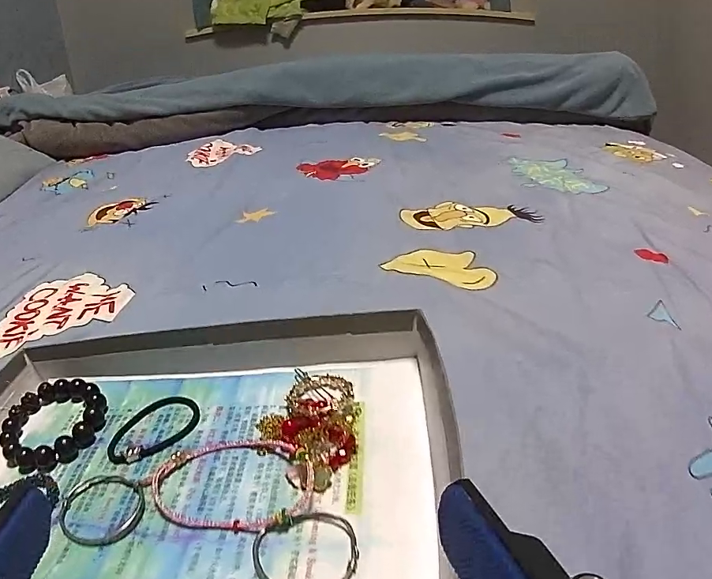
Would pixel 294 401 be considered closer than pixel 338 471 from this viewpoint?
No

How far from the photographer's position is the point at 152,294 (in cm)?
42.4

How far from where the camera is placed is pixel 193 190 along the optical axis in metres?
0.719

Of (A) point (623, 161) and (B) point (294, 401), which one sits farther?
(A) point (623, 161)

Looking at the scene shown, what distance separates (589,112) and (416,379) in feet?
3.355

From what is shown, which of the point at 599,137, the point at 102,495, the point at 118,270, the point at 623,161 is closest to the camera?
the point at 102,495

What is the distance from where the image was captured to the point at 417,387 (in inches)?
10.91

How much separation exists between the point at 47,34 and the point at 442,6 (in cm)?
192.8

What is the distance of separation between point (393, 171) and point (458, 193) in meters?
0.139

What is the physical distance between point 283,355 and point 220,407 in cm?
5.2

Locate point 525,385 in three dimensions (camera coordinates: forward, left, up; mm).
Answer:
(275, -103, -53)

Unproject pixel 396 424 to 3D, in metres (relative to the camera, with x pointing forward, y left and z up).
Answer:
(0.253, -0.023, -0.071)

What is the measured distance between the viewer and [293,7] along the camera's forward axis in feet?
6.304

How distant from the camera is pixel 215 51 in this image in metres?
2.057

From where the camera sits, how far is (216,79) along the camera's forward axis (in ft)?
3.649

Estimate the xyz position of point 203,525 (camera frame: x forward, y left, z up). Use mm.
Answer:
(201, 69, -111)

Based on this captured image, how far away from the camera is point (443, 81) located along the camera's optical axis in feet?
3.481

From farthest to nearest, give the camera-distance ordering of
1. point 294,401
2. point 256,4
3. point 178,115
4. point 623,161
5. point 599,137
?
point 256,4
point 178,115
point 599,137
point 623,161
point 294,401

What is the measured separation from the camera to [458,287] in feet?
1.261

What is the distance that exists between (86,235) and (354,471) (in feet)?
1.812

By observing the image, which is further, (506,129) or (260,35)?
(260,35)

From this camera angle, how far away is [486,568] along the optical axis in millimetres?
86

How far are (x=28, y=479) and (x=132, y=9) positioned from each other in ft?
7.908
